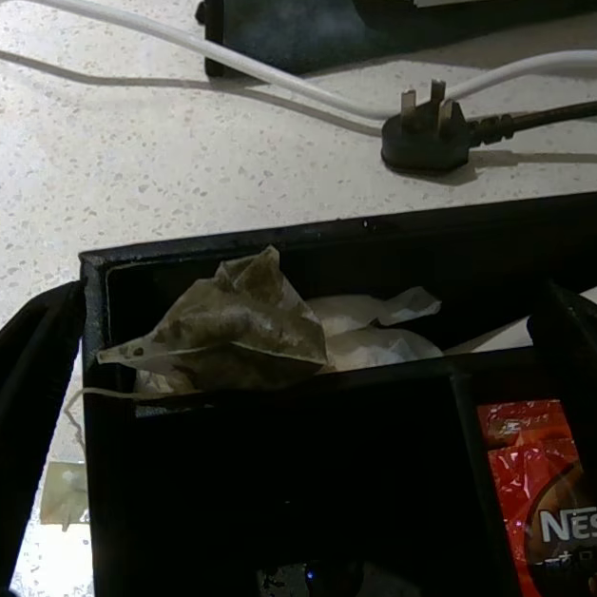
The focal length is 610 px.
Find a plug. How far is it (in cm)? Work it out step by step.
Position in the image: (426, 132)
Opposite edges: (406, 90), (437, 174)
Apparent size = sqrt((437 - 406)**2 + (174 - 90)**2) = 90 px
Physical size ~ 4.0 cm
Distance = focal length * physical size / apparent size = 610 * 4.0 / 90 = 27.1 cm
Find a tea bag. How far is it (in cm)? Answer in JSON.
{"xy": [236, 337], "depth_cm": 12.2}
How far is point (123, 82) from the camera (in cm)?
31.8
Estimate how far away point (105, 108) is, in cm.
30.8
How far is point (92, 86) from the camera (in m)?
0.317
